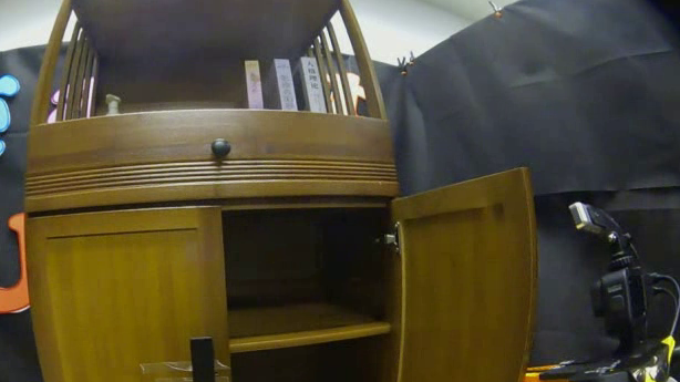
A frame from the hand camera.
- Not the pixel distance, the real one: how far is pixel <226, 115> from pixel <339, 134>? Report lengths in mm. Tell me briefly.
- About 165 mm apart.
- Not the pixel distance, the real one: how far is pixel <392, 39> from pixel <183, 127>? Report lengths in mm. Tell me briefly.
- About 1300 mm apart.
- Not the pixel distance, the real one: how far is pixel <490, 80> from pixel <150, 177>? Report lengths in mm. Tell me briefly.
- About 1106 mm apart.
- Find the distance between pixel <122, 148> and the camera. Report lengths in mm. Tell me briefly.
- Roughly 394 mm.
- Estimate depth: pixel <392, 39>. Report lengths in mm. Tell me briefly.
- About 1446 mm.
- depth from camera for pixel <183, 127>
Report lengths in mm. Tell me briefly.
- Depth: 436 mm.
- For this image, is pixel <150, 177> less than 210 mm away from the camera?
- no
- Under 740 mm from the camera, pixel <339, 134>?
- yes
